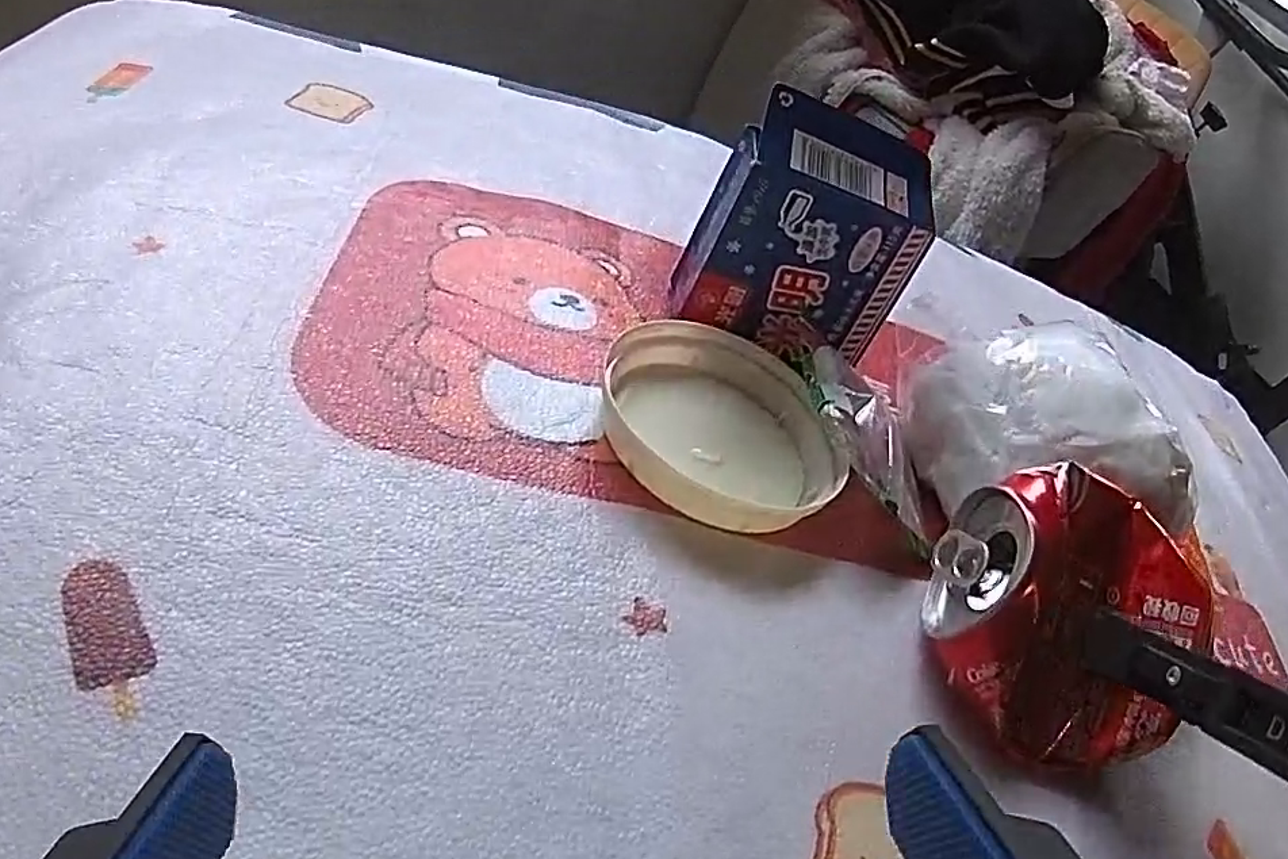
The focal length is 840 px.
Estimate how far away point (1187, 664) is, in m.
0.188
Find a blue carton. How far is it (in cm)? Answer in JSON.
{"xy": [819, 221], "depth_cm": 28.2}
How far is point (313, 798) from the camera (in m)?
0.168
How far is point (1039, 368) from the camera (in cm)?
26.6
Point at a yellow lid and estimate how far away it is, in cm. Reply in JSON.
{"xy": [706, 415], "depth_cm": 29.5}
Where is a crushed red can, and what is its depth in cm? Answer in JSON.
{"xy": [1045, 549], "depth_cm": 22.0}
